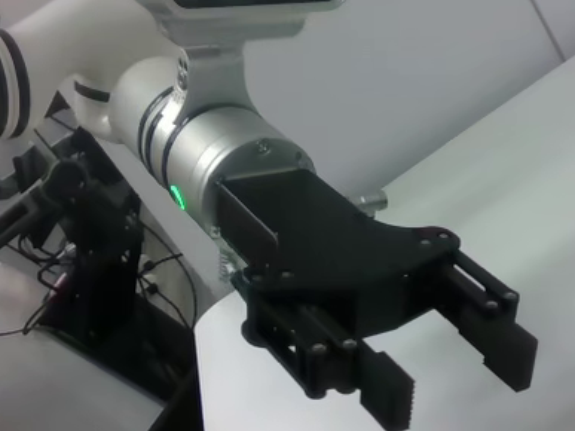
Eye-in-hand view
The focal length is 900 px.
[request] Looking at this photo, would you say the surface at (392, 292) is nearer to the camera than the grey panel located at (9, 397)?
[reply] yes
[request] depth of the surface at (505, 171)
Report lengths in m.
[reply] I'd say 0.669 meters.
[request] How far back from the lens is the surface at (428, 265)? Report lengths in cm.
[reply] Somewhere near 34.3 centimeters.
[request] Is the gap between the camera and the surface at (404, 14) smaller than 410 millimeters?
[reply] no
